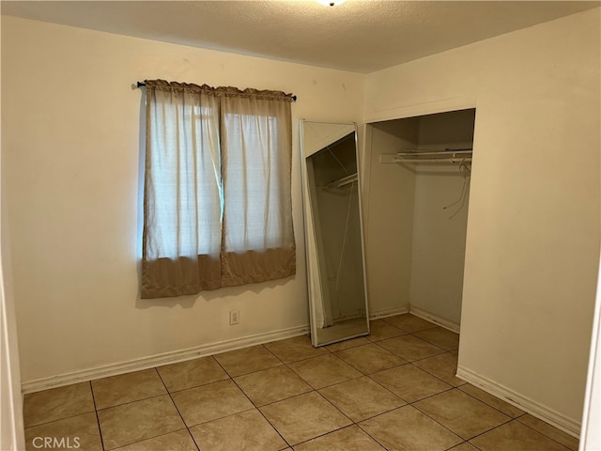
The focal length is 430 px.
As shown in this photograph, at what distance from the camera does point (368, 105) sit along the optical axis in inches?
152

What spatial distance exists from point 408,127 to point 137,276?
2.82 meters

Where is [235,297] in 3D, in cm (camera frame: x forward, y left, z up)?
(344, 52, -57)

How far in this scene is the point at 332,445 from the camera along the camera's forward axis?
7.55 ft

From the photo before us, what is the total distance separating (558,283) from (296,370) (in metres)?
1.81

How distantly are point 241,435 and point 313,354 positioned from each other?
1143mm

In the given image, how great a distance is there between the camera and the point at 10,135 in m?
2.56

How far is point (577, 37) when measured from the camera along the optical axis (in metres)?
2.30

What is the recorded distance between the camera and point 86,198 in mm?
2809

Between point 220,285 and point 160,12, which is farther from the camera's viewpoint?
point 220,285

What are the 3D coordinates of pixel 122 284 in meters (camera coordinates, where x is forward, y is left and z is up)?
(2.99, 1.23, -0.41)

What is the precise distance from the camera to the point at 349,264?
3.86 m

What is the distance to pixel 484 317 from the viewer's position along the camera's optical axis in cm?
289

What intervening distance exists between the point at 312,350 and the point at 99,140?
7.28ft

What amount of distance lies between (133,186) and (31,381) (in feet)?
4.63

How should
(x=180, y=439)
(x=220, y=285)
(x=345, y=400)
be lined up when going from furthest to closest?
(x=220, y=285) → (x=345, y=400) → (x=180, y=439)

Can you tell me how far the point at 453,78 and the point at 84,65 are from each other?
2454mm

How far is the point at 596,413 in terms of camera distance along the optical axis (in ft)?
2.41

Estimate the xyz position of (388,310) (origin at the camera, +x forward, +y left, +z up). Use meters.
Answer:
(4.33, -0.88, -0.85)

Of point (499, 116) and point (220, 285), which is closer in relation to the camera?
point (499, 116)

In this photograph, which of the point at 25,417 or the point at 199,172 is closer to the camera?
the point at 25,417

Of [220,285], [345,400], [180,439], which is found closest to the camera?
[180,439]

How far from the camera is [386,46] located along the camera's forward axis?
9.84ft
